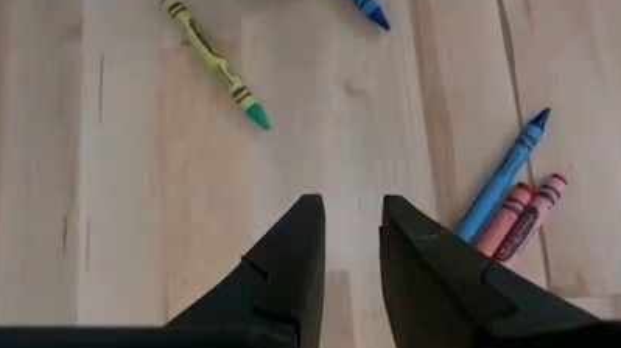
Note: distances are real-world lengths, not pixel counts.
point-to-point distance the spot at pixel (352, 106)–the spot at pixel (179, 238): 106 mm
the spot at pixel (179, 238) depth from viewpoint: 250 mm
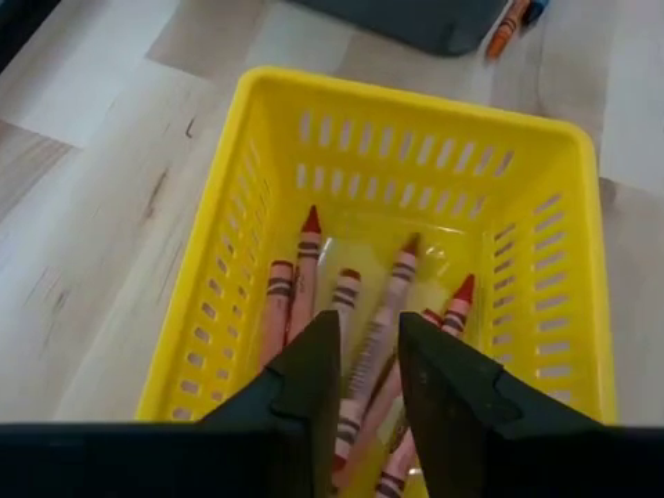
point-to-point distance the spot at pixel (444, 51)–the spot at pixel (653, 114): 110 mm
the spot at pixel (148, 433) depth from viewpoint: 34 mm
